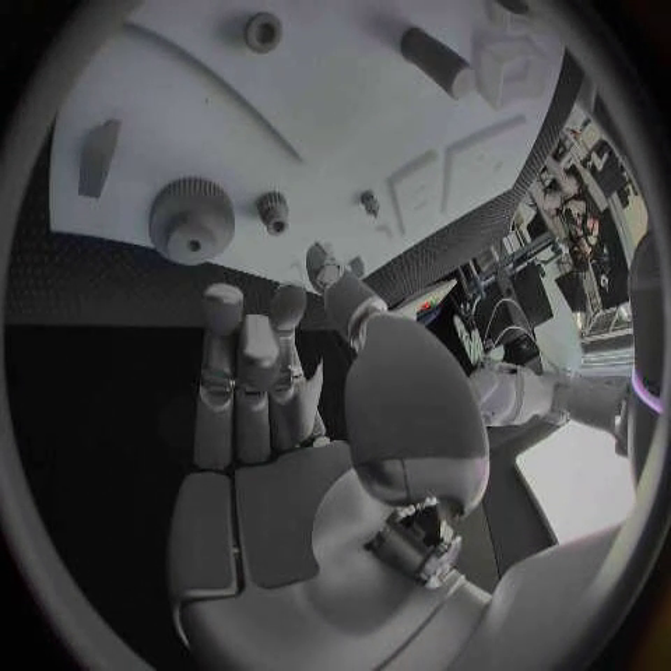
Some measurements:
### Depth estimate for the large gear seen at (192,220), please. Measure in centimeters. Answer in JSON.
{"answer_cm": 8.8}

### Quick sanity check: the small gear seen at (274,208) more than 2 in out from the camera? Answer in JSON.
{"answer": true}

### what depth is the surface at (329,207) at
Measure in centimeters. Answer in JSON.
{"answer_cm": 15.5}

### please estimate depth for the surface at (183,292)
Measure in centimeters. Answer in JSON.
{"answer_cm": 16.7}

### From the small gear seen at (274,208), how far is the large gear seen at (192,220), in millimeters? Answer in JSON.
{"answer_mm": 57}

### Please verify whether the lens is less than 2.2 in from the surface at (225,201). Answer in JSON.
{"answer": false}

